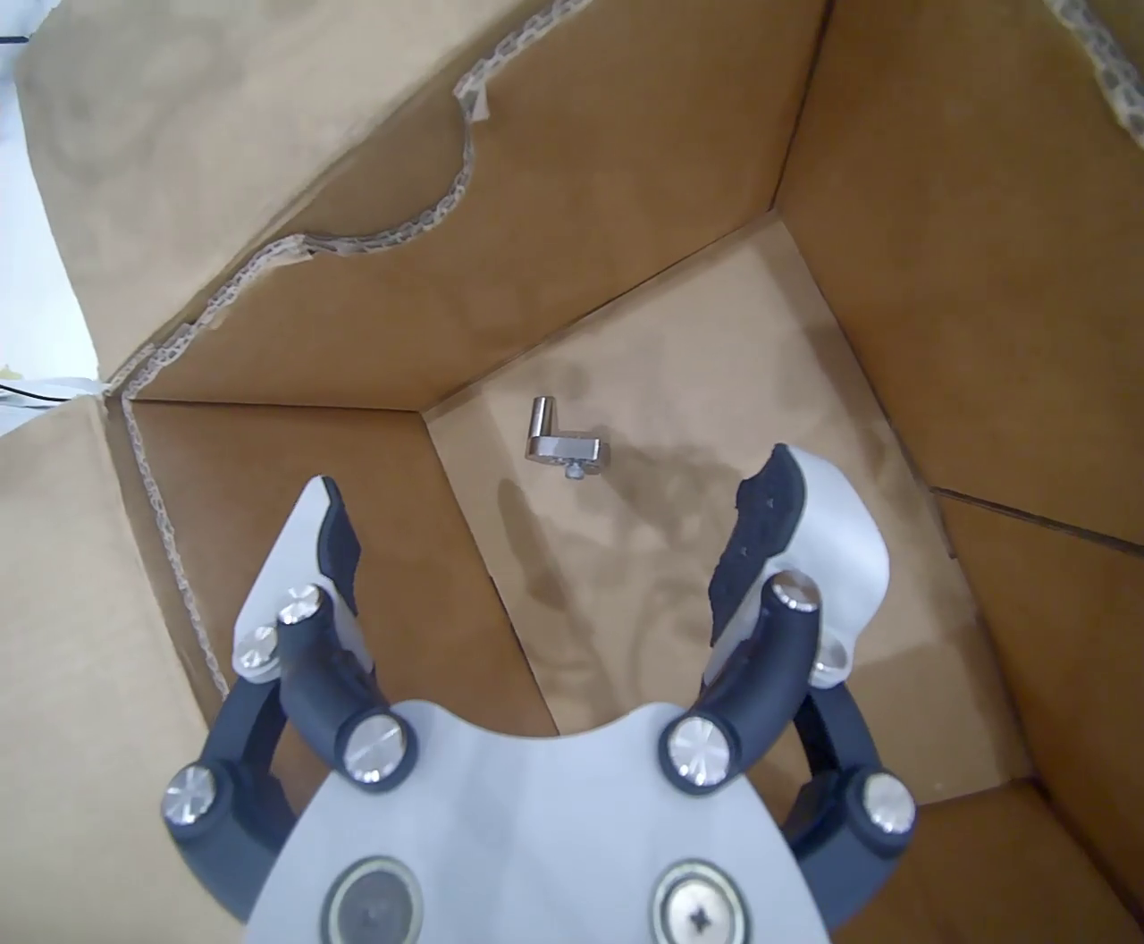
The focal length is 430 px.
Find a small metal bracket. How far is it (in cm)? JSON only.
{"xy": [582, 453], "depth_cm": 20.9}
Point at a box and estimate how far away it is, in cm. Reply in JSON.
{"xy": [860, 234], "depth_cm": 13.2}
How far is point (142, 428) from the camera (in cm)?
12.8
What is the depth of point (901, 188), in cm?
10.2
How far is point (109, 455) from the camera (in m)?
0.121
